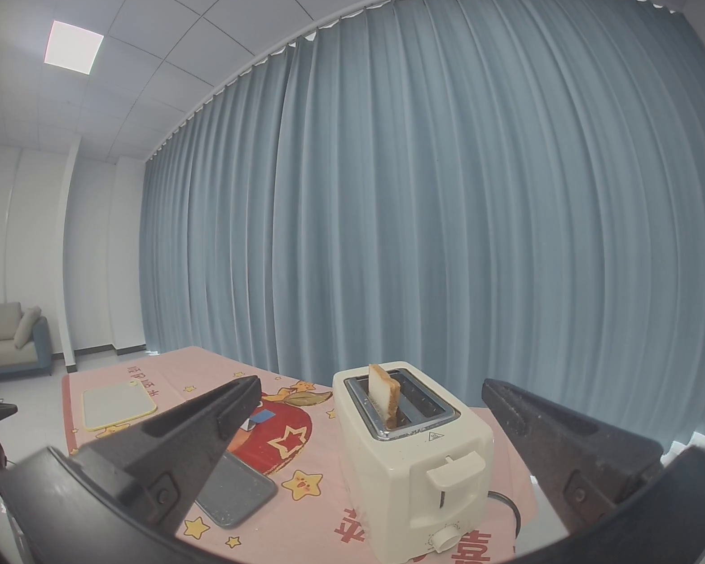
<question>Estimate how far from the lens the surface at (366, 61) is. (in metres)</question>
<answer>0.993 metres or so.</answer>
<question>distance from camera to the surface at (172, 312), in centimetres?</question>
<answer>About 217.7 centimetres.</answer>
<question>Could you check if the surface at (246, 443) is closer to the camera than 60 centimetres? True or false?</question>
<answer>True</answer>
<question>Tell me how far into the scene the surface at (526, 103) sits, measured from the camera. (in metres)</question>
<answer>Close to 0.669 metres.</answer>
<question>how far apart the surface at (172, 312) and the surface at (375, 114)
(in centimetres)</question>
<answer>~263.5 centimetres</answer>
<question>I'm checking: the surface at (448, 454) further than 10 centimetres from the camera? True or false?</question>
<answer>True</answer>
